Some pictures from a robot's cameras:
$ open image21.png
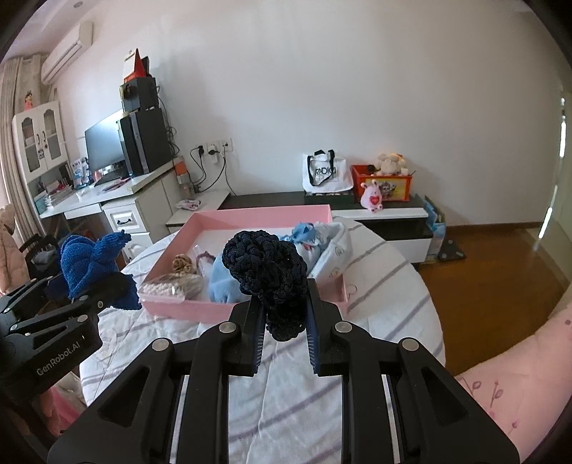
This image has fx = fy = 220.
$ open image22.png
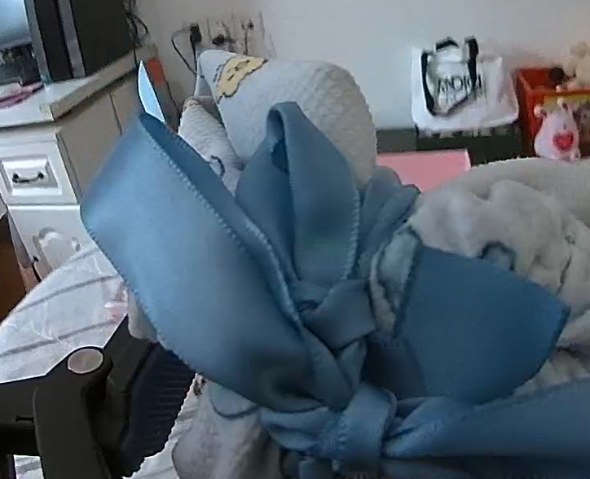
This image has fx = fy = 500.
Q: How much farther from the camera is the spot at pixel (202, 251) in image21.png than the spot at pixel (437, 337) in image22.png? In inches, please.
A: 14.2 inches
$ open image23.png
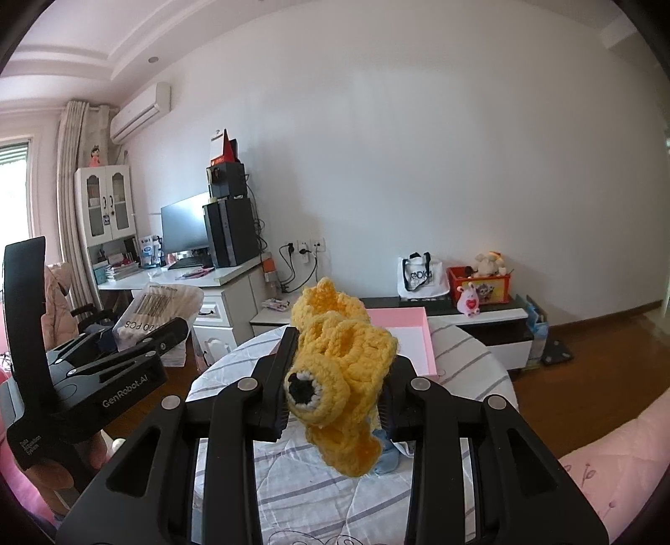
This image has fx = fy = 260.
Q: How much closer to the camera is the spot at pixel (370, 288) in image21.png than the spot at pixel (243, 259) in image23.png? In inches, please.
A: 47.9 inches
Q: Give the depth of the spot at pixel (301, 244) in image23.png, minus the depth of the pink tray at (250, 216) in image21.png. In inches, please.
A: 48.4 inches
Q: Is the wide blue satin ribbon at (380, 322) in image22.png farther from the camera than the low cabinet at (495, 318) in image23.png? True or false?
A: false
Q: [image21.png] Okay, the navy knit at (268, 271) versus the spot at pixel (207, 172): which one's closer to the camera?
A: the navy knit at (268, 271)
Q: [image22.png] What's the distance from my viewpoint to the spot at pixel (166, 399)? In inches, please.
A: 3.4 inches
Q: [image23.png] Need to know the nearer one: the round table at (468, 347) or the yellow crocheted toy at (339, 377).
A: the yellow crocheted toy
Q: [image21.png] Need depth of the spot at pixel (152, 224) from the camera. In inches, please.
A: 44.1 inches
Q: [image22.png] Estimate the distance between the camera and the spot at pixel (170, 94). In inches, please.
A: 64.8 inches
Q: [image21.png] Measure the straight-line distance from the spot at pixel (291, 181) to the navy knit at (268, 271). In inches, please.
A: 56.1 inches
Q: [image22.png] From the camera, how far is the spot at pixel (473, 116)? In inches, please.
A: 52.1 inches
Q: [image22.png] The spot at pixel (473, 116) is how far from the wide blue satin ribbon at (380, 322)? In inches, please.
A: 55.0 inches
